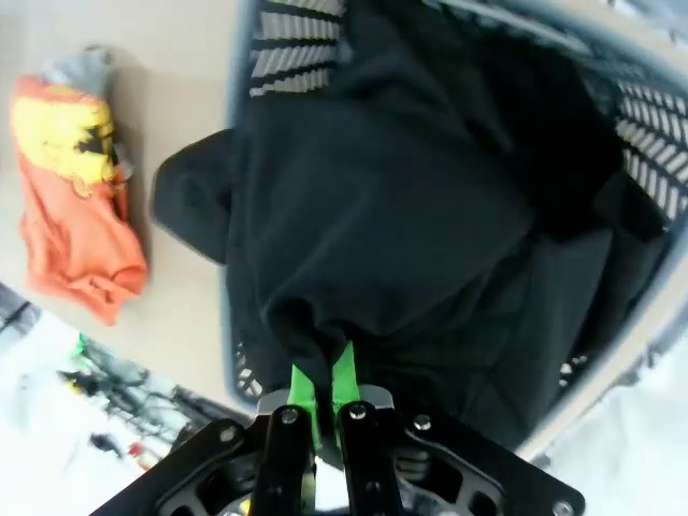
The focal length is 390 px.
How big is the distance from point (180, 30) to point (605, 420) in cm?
190.2

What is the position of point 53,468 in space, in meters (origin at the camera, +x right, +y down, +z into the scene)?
(-1.038, 0.713, 0.979)

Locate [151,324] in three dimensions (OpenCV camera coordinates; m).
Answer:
(-0.266, 0.077, 0.491)

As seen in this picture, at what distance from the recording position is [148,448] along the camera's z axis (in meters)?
1.13

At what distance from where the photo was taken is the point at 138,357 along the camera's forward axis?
22.05 inches

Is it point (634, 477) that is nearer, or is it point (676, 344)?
point (634, 477)

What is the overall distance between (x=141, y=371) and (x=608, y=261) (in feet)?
3.28

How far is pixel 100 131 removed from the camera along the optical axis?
0.26m

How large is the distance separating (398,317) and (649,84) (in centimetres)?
16.4

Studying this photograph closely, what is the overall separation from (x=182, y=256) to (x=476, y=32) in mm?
350

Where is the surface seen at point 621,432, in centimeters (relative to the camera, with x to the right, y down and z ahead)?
(115.8, 68.6, 123.5)

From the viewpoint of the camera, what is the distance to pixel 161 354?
52.7cm

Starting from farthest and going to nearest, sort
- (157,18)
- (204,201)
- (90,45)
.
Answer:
1. (90,45)
2. (157,18)
3. (204,201)

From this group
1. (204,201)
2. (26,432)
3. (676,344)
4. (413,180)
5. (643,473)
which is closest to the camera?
(413,180)

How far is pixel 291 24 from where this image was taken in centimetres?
16.2

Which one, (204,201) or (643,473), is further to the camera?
(643,473)

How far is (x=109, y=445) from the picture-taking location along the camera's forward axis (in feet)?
3.84

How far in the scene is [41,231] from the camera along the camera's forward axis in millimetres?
358

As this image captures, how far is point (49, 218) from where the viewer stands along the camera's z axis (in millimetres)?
348

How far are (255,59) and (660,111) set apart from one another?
0.21 metres

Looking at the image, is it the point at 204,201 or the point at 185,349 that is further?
the point at 185,349

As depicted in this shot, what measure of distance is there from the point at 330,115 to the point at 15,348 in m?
1.07

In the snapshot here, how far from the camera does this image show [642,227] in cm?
15.1
